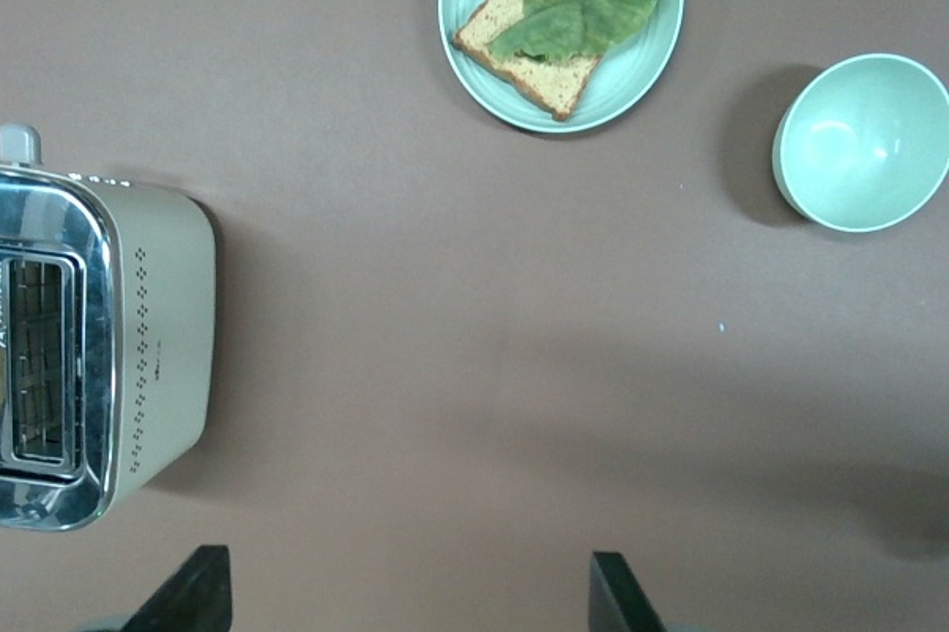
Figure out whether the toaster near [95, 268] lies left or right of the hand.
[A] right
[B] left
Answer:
[B]
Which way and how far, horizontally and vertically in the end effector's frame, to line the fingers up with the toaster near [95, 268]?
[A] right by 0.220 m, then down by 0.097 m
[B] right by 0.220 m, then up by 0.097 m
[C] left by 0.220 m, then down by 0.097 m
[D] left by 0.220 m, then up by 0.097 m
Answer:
[D]
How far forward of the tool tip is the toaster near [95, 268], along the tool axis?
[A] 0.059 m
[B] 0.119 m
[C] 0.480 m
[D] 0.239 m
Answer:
[D]
